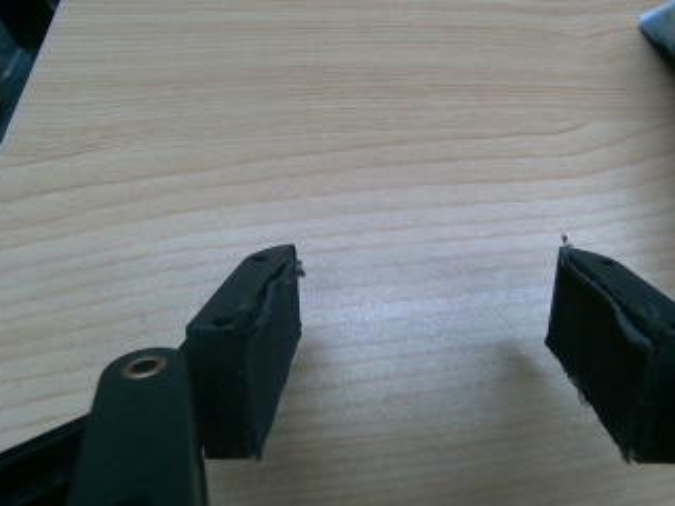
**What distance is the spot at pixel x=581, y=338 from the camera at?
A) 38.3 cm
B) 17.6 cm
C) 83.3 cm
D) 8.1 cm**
D)

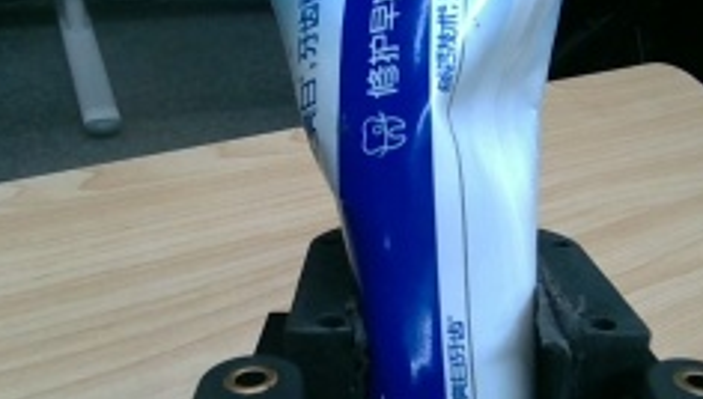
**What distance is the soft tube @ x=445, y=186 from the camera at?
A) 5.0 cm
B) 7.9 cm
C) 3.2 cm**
B)

